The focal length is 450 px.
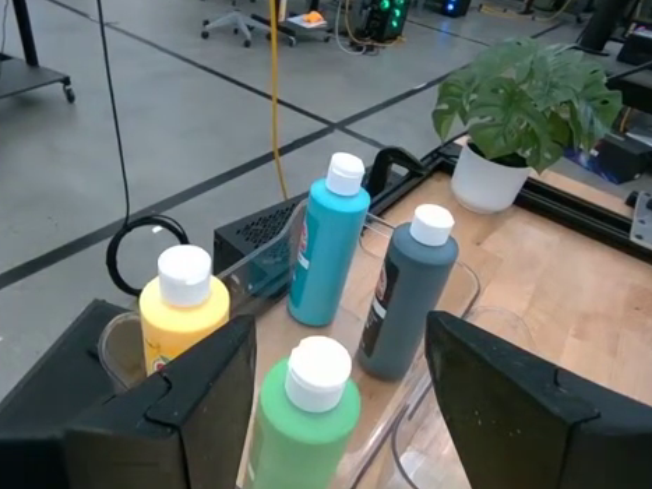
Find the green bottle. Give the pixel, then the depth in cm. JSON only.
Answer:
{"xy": [312, 404], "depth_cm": 19.7}

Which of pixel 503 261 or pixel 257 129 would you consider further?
pixel 257 129

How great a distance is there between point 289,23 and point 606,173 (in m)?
3.272

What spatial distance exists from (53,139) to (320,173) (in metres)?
1.419

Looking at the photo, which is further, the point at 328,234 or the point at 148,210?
the point at 148,210

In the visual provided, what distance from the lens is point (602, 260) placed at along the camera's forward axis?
0.619 m

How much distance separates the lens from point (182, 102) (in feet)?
9.399

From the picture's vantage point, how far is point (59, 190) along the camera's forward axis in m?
1.938

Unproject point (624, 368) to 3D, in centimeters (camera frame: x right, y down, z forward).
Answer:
(29.9, 12.4, 47.1)

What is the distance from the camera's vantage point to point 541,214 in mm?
681

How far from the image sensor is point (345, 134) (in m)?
2.902

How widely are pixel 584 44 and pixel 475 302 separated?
86.0 cm

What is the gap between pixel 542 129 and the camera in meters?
0.521

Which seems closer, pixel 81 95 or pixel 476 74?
pixel 476 74

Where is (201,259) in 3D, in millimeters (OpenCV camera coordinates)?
(-66, 8, 234)

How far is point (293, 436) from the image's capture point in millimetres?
198

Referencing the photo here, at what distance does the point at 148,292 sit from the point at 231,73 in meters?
3.500

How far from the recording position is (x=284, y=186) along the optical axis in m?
2.258
